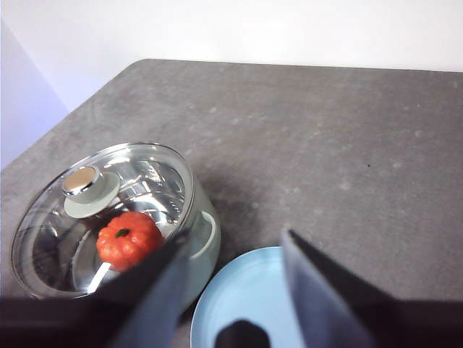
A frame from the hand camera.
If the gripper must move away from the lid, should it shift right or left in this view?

right

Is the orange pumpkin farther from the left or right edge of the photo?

right

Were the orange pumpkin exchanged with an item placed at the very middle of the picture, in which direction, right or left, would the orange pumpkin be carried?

right

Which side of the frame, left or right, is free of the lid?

right

